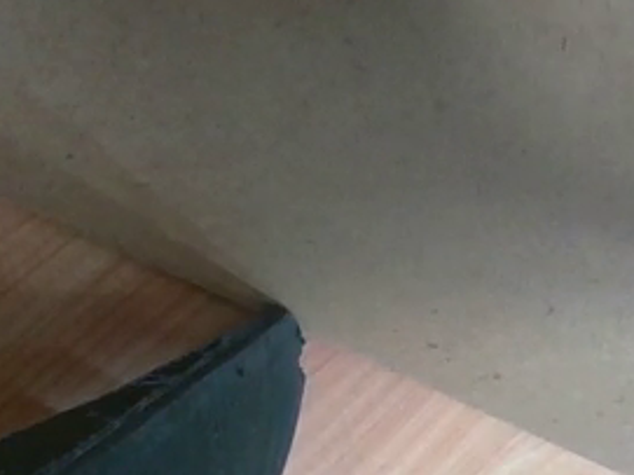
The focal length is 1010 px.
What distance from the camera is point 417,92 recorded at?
0.448ft

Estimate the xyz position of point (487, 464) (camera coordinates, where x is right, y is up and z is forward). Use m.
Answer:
(0.033, -0.044, 0.196)

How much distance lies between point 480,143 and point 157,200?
44 millimetres

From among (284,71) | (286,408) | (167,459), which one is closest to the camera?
(167,459)

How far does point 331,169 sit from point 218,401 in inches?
1.38

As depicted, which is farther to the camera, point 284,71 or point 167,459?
point 284,71

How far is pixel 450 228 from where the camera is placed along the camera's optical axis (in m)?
0.153

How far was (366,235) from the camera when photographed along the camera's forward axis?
15.0cm

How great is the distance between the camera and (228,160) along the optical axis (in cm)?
13.7

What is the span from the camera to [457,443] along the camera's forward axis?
188 millimetres

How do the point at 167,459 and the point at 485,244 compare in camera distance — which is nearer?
the point at 167,459

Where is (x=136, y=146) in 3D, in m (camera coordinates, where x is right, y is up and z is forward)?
(-0.021, 0.011, 0.132)

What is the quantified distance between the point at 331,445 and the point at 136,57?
0.077 meters

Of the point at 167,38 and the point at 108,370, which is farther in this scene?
the point at 108,370

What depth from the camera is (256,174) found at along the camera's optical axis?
0.139 metres

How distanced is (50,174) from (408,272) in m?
0.054

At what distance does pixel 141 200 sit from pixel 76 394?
0.093ft

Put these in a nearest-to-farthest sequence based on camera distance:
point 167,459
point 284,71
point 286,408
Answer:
1. point 167,459
2. point 284,71
3. point 286,408

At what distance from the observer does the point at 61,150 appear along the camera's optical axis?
130 millimetres

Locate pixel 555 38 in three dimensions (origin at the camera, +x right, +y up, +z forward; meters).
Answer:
(0.032, 0.027, 0.134)

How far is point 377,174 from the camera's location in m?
0.144

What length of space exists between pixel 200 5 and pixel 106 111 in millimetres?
17

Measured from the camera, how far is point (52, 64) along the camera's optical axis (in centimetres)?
12.3
